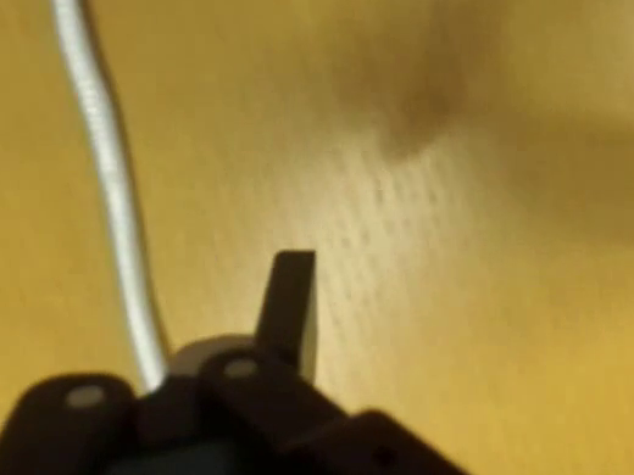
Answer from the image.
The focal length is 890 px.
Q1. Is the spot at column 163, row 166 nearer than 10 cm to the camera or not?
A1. no

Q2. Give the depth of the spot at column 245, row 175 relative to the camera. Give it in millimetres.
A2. approximately 222 mm

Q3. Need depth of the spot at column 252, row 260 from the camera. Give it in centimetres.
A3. approximately 23.0 cm

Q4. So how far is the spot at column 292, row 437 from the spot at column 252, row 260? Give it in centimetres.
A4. approximately 13.2 cm

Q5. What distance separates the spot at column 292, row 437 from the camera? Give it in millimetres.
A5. approximately 100 mm

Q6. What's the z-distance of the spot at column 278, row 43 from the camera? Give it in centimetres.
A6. approximately 20.9 cm

